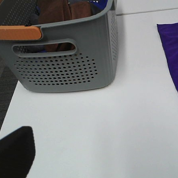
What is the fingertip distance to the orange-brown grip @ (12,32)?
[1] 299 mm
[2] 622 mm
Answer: 1
